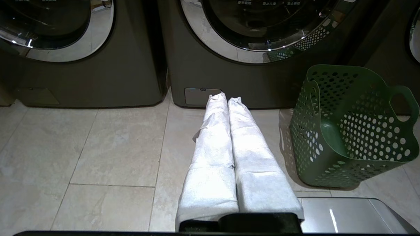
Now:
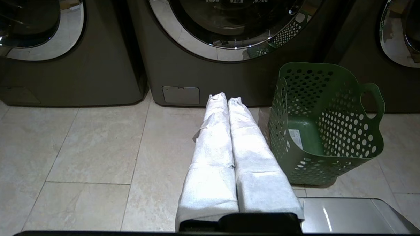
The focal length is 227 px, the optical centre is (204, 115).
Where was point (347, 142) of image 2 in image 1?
[374, 145]
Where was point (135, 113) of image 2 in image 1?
[155, 115]
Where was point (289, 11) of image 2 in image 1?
[319, 14]
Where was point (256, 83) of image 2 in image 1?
[279, 85]
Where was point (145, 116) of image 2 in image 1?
[166, 118]
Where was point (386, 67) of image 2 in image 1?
[413, 69]
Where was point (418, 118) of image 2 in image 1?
out of view
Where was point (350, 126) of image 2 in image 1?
[378, 129]
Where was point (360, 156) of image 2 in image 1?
[391, 159]
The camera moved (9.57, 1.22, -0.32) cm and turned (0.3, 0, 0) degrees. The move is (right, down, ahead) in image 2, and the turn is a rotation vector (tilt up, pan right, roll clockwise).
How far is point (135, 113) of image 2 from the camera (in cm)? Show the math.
In image 1: (155, 115)
Lens distortion: small
Without the rotation = (155, 115) rotated by (-0.3, 0, 0) degrees = (155, 116)
Shift in x = 155 − 135 = 20 px
Pixels from centre = 155 − 204 = -49 px
Depth = (focal length × move right − pixels from centre × move ahead) ÷ shift = (227 × 9.57 − (-49) × (-0.32)) ÷ 20 = (2172.39 − 15.68) ÷ 20 = 2156.71 ÷ 20 = 107.8 cm
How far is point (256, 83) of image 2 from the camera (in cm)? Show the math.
In image 1: (279, 85)
Lens distortion: small
Without the rotation = (279, 85) rotated by (-0.3, 0, 0) degrees = (279, 86)
Shift in x = 279 − 256 = 23 px
Pixels from centre = 279 − 204 = 75 px
Depth = (focal length × move right − pixels from centre × move ahead) ÷ shift = (227 × 9.57 − 75 × (-0.32)) ÷ 23 = (2172.39 − (-24)) ÷ 23 = 2196.39 ÷ 23 = 95.5 cm
